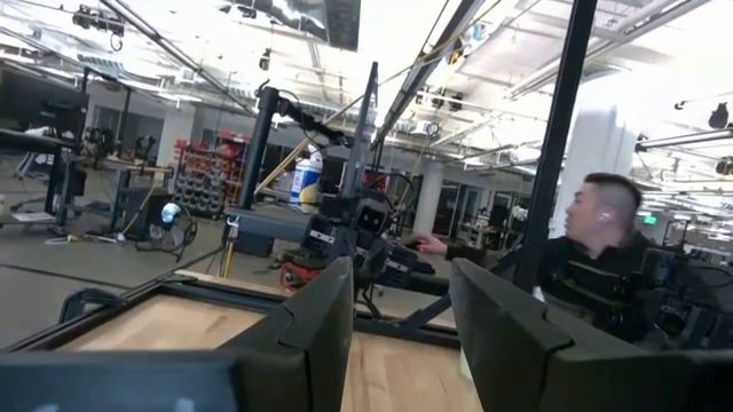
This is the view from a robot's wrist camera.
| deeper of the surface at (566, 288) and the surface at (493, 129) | the surface at (493, 129) |
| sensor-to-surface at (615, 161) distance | 346 cm |
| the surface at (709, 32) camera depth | 289 cm |
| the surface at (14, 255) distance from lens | 256 cm |
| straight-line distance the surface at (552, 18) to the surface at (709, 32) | 115 cm |
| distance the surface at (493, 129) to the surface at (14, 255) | 491 cm |
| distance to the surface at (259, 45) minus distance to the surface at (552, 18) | 105 cm |
